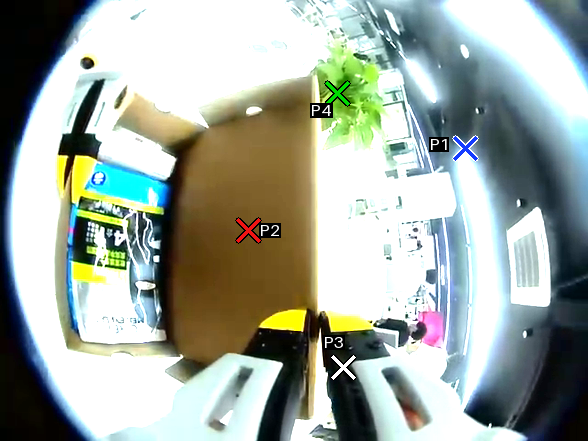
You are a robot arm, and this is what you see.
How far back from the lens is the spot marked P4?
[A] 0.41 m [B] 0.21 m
A
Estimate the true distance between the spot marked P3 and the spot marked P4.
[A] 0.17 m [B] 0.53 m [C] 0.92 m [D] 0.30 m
B
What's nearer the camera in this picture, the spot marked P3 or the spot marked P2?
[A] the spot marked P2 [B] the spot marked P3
B
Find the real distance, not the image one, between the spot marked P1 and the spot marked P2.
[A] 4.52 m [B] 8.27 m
A
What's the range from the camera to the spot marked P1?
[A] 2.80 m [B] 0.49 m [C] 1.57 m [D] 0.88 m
A
